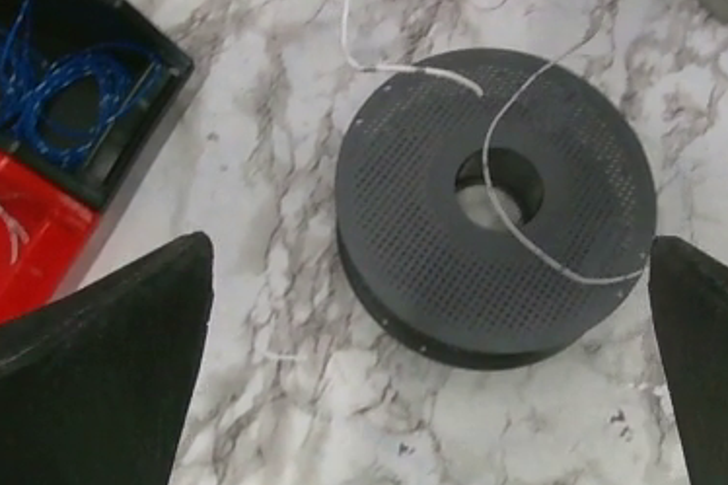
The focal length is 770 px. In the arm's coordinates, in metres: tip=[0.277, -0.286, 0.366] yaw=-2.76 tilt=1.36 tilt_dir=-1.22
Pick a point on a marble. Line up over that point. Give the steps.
Marble: pixel (355, 478)
Where the gripper would land: (374, 456)
Error right in the image ~ -0.011 m
Error up in the image ~ -0.012 m
Image right, in the arm's axes = (cos(yaw), sin(yaw)) = (cos(-2.76), sin(-2.76)) = (-0.928, -0.372)
Image up, in the arm's axes = (-sin(yaw), cos(yaw)) = (0.372, -0.928)
Move = error right * image right + error up * image up = -0.011 * (-0.928, -0.372) + (-0.012) * (0.372, -0.928) = (0.006, 0.015) m
Goal = tip + move = (0.277, -0.286) + (0.006, 0.015) = (0.283, -0.271) m
Distance to move = sqrt(0.006**2 + 0.015**2) = 0.016 m
Lined up already (within 0.02 m)? 0.016 < 0.02, so yes
